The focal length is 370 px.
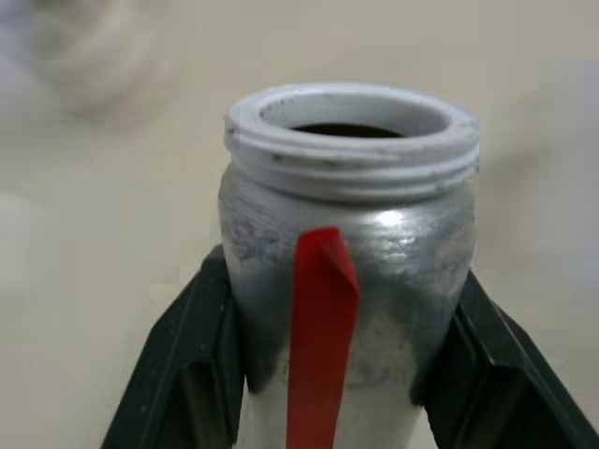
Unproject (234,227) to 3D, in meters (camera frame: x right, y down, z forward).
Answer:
(-0.011, 0.000, 0.061)

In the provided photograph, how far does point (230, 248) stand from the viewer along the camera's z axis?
63 mm

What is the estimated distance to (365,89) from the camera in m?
0.070

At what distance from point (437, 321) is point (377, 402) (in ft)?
0.062

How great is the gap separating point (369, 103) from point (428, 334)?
43 millimetres

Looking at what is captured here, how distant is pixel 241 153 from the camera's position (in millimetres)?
58

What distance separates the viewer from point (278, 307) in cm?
6.0

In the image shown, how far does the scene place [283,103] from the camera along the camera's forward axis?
6.8 cm

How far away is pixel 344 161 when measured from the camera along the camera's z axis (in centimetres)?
5.2

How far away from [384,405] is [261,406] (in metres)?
0.024

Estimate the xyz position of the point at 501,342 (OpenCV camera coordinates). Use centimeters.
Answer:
(3.3, 1.9, 6.0)

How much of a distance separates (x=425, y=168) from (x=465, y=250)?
0.017 meters

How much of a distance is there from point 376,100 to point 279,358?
5.0cm

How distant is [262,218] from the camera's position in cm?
5.7

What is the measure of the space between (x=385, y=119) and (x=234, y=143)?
1.17 inches

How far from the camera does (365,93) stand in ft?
0.228

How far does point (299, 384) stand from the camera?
6.2cm

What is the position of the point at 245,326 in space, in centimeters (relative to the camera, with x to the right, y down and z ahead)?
(-1.0, 1.9, 6.8)
